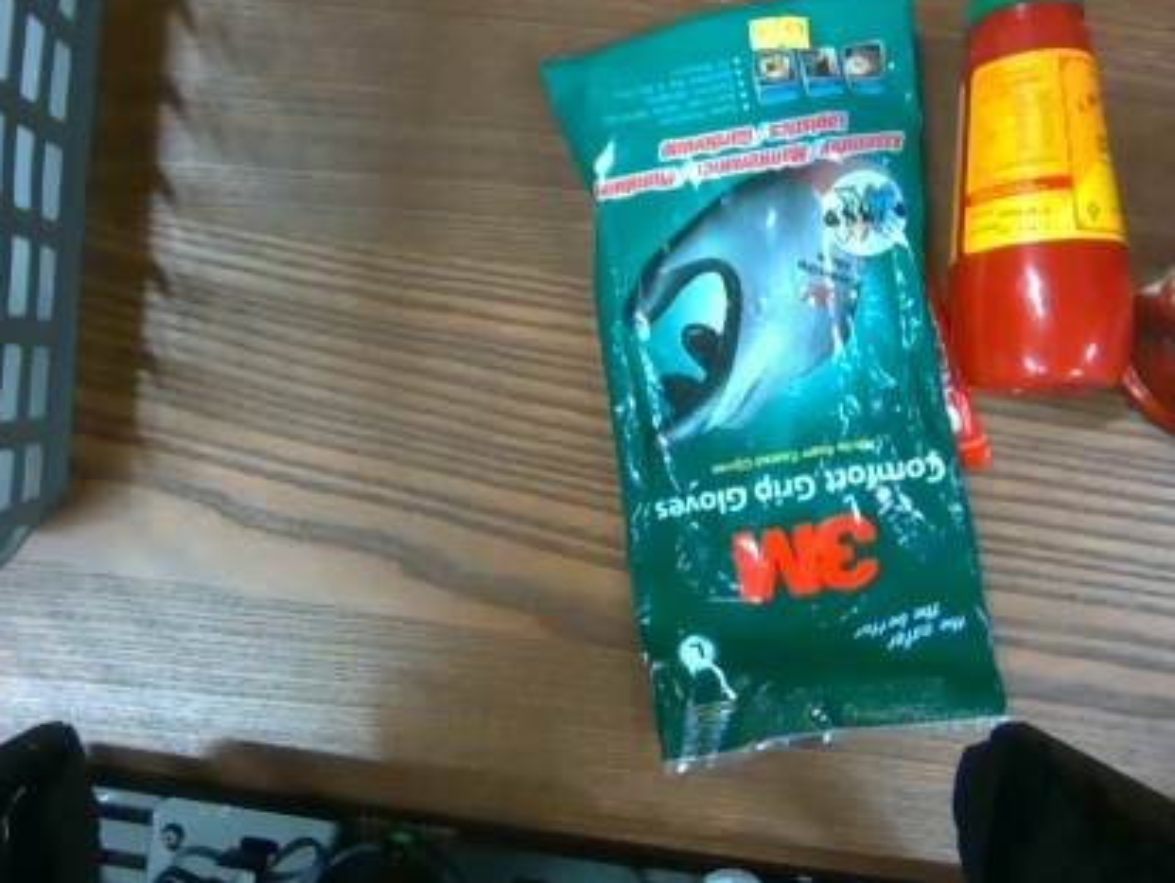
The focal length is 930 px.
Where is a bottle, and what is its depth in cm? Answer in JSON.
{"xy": [1040, 265], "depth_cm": 32.3}
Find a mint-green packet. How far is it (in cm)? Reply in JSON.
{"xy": [739, 117], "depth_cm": 34.0}
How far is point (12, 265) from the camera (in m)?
0.31
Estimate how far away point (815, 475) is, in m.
0.36
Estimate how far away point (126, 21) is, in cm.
37.6
